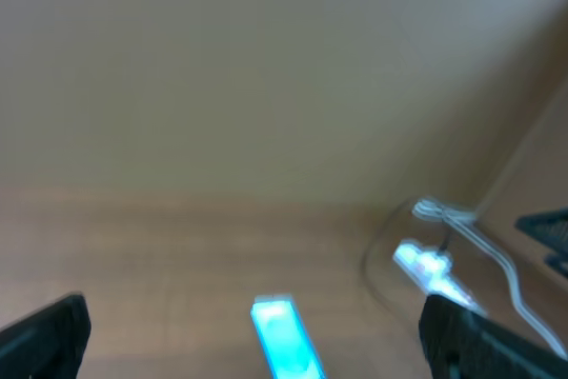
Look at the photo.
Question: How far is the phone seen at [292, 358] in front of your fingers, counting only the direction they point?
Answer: 9.7 inches.

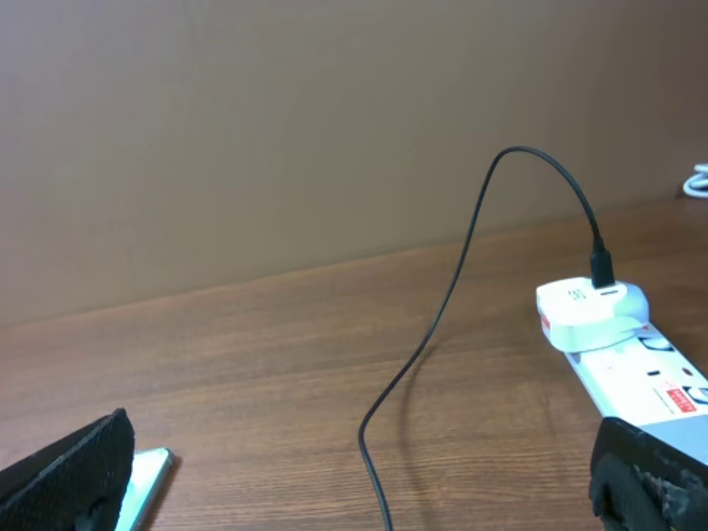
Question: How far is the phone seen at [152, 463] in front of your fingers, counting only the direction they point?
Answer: 7.8 inches.

